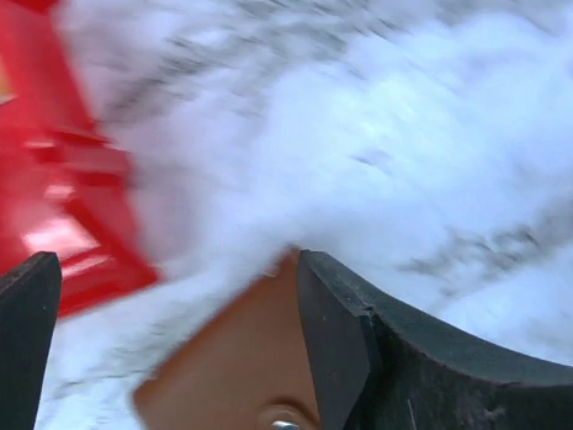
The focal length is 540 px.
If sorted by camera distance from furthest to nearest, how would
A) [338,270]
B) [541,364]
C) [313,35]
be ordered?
[313,35]
[338,270]
[541,364]

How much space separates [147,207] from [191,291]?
0.044m

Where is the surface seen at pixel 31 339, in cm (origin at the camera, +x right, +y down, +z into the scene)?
(-5.7, 2.8, 11.4)

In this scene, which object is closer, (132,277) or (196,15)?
(132,277)

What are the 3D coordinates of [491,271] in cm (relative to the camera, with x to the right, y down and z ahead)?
(8.3, 2.3, 23.6)

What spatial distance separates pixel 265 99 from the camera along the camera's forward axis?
23.9 cm

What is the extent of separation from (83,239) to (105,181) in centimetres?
5.7

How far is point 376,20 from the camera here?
0.765 feet

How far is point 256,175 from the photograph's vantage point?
0.241 metres

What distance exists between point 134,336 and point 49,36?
14.1 cm

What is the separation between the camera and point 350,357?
105 mm

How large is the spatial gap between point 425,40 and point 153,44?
4.73 inches

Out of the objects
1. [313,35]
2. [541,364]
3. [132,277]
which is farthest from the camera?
[313,35]

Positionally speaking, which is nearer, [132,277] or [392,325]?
[392,325]

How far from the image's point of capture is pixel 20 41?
17.7cm

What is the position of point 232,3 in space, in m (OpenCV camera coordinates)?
(-0.025, -0.096, 0.238)

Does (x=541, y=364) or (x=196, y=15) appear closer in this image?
(x=541, y=364)

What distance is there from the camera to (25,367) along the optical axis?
0.358 feet

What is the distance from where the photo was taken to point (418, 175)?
0.236 m

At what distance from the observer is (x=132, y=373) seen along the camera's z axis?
25.1 cm

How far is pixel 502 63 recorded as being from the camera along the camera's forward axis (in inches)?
9.07

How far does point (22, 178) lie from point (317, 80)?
15.0cm

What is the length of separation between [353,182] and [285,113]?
0.139ft
